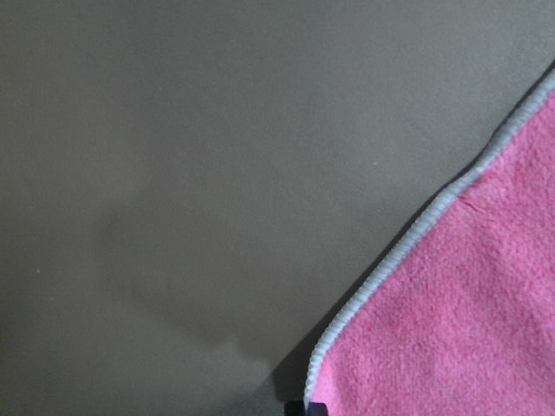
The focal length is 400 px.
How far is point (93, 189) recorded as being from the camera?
163 millimetres

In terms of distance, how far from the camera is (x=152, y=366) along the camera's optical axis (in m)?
0.17

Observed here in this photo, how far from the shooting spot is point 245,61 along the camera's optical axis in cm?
16.0

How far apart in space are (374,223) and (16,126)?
0.15 metres

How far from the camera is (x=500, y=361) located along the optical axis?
16.7 centimetres

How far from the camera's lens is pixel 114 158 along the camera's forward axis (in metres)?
0.16

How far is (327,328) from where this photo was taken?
16.8cm

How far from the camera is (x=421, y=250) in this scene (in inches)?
6.38

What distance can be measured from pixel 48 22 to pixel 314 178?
4.81 inches

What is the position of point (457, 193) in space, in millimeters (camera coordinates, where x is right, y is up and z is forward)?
(72, 7, 162)

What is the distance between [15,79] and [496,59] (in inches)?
7.58

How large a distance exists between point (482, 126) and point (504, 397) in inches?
4.47

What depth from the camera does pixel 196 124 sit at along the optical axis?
16.2 cm

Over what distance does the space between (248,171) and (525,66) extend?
0.391 feet

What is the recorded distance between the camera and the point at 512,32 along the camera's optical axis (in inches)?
6.32

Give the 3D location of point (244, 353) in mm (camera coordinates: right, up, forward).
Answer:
(-14, -60, 169)

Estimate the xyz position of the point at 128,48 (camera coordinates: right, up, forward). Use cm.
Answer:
(-5.9, 6.4, 15.9)

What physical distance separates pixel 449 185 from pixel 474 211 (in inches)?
0.58
